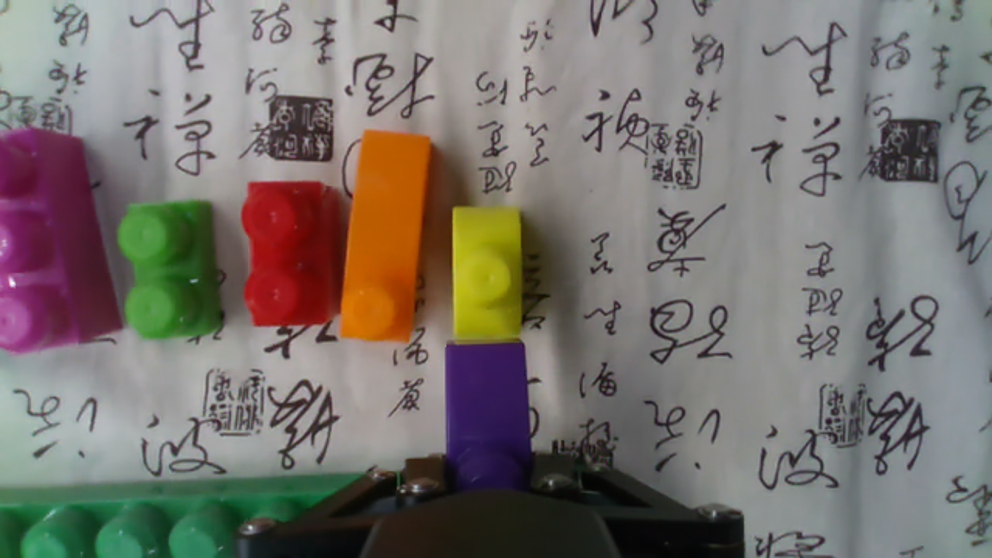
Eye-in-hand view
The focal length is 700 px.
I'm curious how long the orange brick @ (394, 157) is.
Roughly 9.5 centimetres.
